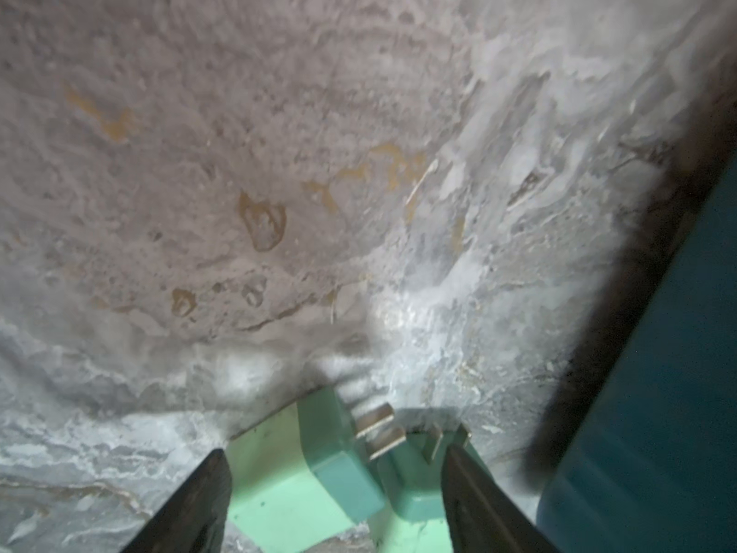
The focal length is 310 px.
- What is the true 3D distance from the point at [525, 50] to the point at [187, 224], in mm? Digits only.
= 105
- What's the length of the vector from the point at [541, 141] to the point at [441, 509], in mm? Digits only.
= 125
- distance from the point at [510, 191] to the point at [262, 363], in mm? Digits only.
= 99
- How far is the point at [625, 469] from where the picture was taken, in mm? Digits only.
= 127
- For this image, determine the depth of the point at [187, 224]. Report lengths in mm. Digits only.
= 80
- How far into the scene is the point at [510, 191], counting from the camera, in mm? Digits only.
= 108
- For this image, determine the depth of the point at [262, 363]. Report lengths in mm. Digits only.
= 102
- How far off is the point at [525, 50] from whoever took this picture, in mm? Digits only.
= 93
